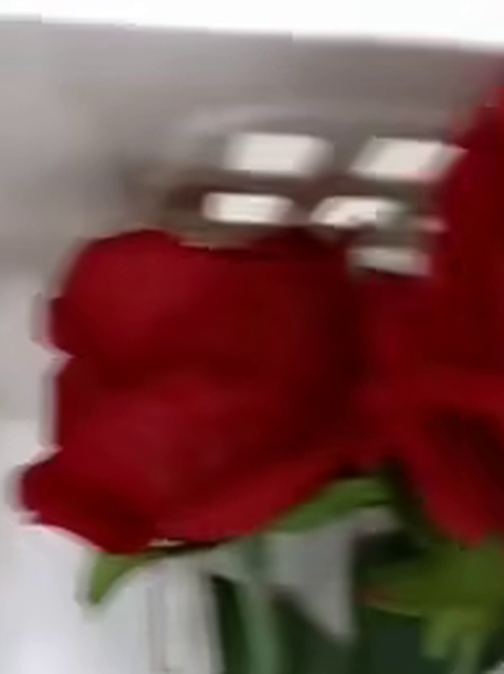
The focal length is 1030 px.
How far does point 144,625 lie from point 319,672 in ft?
0.148

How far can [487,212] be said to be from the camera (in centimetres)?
15.1

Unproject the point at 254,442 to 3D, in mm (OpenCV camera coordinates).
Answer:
(1, 20, 193)

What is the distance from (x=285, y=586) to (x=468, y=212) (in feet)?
0.421

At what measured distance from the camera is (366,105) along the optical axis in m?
0.170

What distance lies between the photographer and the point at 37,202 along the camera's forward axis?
21.6cm

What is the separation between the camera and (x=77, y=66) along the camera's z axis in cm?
15.5

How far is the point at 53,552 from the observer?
9.76 inches

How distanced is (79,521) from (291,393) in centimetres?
5.0

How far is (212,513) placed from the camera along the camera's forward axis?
195 mm

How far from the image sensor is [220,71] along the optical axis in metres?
0.157

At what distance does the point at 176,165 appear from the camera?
19.6 centimetres

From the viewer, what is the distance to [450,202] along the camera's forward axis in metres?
0.154

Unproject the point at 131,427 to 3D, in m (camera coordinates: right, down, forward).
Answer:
(-0.022, 0.017, 0.194)

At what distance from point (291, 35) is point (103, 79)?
0.101ft

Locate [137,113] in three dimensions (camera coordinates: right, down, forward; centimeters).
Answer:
(-1.8, -3.6, 17.3)
